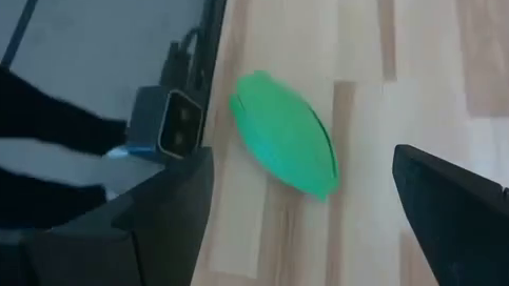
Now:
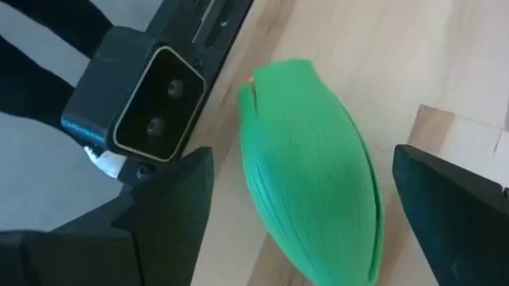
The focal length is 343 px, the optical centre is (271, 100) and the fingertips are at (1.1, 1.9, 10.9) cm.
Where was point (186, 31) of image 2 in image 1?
[181, 80]
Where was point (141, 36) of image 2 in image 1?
[158, 88]
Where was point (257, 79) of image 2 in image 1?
[239, 92]
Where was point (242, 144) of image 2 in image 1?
[240, 133]
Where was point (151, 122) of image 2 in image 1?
[175, 136]
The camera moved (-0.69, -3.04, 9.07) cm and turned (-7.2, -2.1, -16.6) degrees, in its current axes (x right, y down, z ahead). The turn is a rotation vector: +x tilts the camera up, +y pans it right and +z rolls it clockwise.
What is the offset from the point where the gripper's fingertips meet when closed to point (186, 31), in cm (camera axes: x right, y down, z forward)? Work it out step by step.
Match in image 1: (181, 80)
Lens distortion: small
With the camera's turn undone = (181, 80) rotated by (7.2, 2.1, 16.6) degrees = (208, 14)
Disparity in x = 208 - 186 = 22 px
Pixels from centre = 208 - 271 = -63 px
Depth = (focal length * move right - pixels from centre * move ahead) / disparity = (343 * (-0.69) - (-63) * 9.07) / 22 = (-236.67 - (-571.41)) / 22 = 334.74 / 22 = 15.2 cm
Right of the camera = (x - centre x) * depth / focal length = (186 - 271) * 15.2 / 343 = -3.8 cm
Down from the camera = (y - centre y) * depth / focal length = (31 - 100) * 15.2 / 343 = -3.1 cm
From the fingertips = (right, down, depth) - fingertips = (-3.8, -3.1, 15.2) - (1.1, 1.9, 10.9) = (-4.9, -5.0, 4.3) cm
Between the fingers? no
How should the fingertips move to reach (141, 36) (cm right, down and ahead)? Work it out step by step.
Match in image 1: (158, 88)
Lens distortion: small
With the camera's turn undone = (158, 88) rotated by (7.2, 2.1, 16.6) degrees = (184, 15)
Disparity in x = 184 - 141 = 43 px
Pixels from centre = 184 - 271 = -87 px
Depth = (focal length * move right - pixels from centre * move ahead) / disparity = (343 * (-0.69) - (-87) * 9.07) / 43 = (-236.67 - (-789.09)) / 43 = 552.42 / 43 = 12.8 cm
Right of the camera = (x - centre x) * depth / focal length = (141 - 271) * 12.8 / 343 = -4.9 cm
Down from the camera = (y - centre y) * depth / focal length = (36 - 100) * 12.8 / 343 = -2.4 cm
From the fingertips = (right, down, depth) - fingertips = (-4.9, -2.4, 12.8) - (1.1, 1.9, 10.9) = (-6.0, -4.3, 1.9) cm
Between the fingers? no
